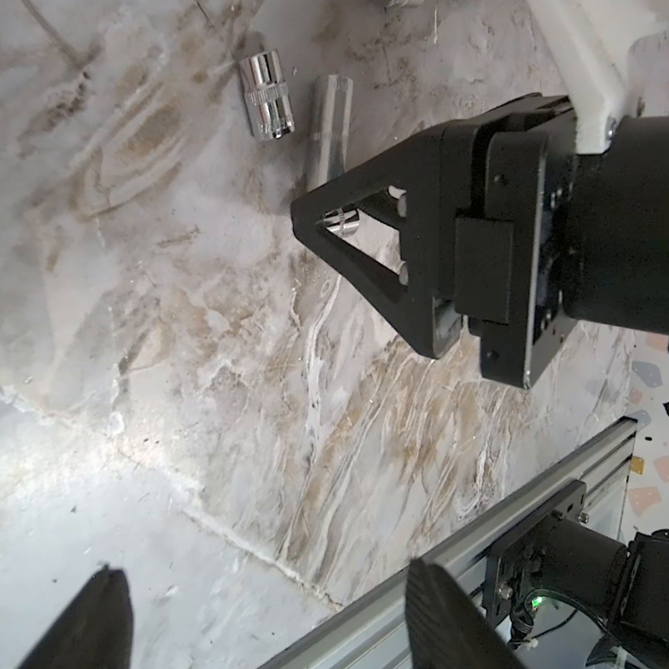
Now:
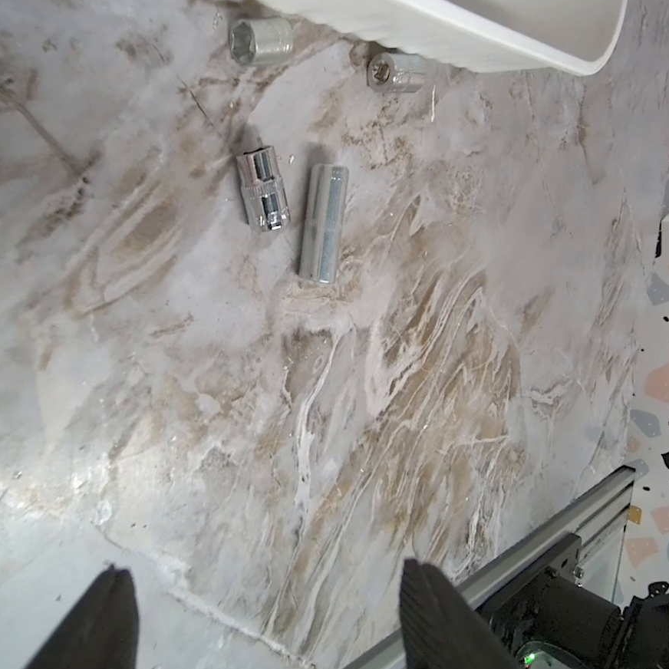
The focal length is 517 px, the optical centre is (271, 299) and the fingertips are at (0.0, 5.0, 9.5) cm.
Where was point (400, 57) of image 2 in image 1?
out of view
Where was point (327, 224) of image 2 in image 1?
[332, 137]
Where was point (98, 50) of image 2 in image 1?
out of view
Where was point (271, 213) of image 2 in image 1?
[276, 119]
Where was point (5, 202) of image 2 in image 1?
[5, 92]
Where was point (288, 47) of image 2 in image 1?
out of view
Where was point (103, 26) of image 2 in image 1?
out of view
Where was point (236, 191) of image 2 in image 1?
[239, 99]
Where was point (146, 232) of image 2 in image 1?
[150, 135]
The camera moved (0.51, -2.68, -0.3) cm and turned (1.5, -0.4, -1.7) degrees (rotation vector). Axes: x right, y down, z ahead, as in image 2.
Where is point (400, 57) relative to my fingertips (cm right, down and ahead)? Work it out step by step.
Match in image 1: out of view, so can't triangulate
Estimated depth ≈ 23.9 cm
Right of the camera ≈ 5.9 cm
Down from the camera ≈ -10.5 cm
Offset = (right, down, depth) − fingertips = (5.9, -10.5, 23.9) − (0.0, 5.0, 9.5) = (5.9, -15.5, 14.4) cm
Would closing now pinch that exact spot? no
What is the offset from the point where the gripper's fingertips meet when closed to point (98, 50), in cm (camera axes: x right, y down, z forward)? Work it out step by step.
Match in image 1: out of view, so can't triangulate
Estimated depth ≈ 16.3 cm
Right of the camera ≈ -5.5 cm
Down from the camera ≈ -7.4 cm
Offset = (right, down, depth) − fingertips = (-5.5, -7.4, 16.3) − (0.0, 5.0, 9.5) = (-5.5, -12.4, 6.8) cm
Would closing now pinch that exact spot? no
